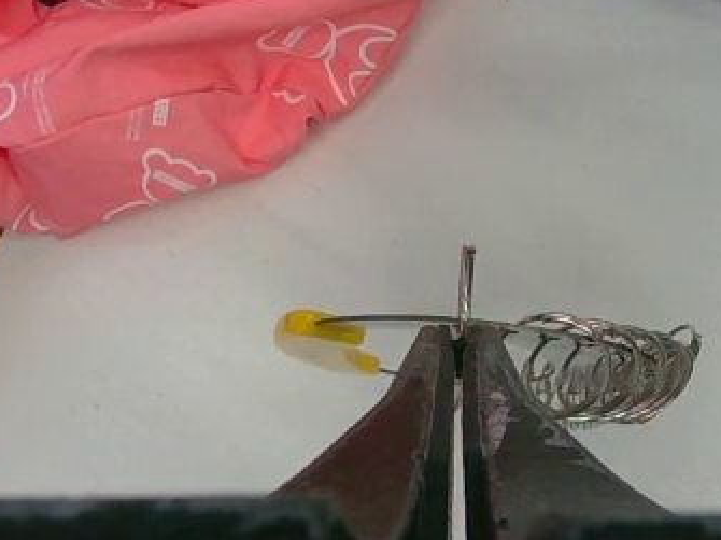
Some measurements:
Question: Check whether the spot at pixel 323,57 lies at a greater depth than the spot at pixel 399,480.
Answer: Yes

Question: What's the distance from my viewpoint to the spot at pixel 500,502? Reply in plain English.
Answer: Relative to the camera, the spot at pixel 500,502 sits at a depth of 74 mm.

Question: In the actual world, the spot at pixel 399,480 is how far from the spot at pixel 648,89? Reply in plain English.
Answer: Going straight from the spot at pixel 399,480 to the spot at pixel 648,89 covers 292 mm.

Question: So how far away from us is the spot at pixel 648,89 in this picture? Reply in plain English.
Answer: The image puts the spot at pixel 648,89 at a depth of 334 mm.

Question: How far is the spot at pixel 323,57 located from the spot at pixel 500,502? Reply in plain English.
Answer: Going straight from the spot at pixel 323,57 to the spot at pixel 500,502 covers 305 mm.

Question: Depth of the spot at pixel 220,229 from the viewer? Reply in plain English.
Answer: The estimated depth of the spot at pixel 220,229 from the camera is 383 mm.

